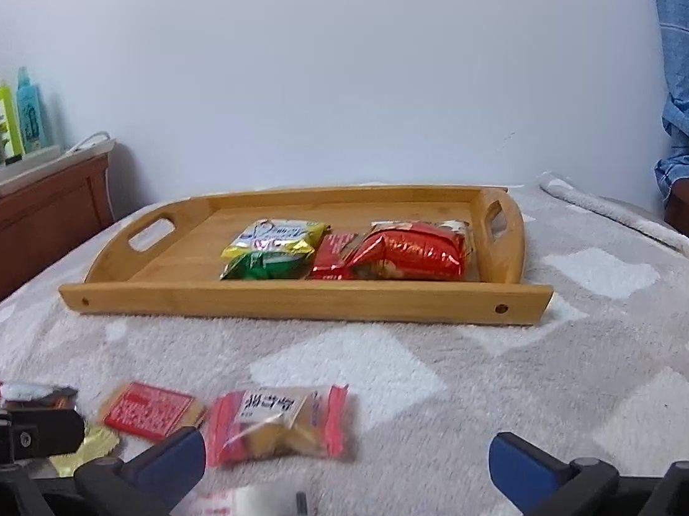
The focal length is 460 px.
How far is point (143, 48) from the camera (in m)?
0.657
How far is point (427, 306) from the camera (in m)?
0.282
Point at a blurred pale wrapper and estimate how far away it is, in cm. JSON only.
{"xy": [230, 515], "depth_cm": 17.3}
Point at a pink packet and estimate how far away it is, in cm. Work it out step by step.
Position in the image: (280, 425)
Opposite edges: (273, 388), (278, 456)
Size in the image = √((278 − 273)² + (456 − 388)²) = 68 px
Actual size ≈ 3.3 cm
Distance from the camera = focal length × actual size ÷ size in the image = 460 × 3.3 ÷ 68 = 22.3 cm
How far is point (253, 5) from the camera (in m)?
0.601
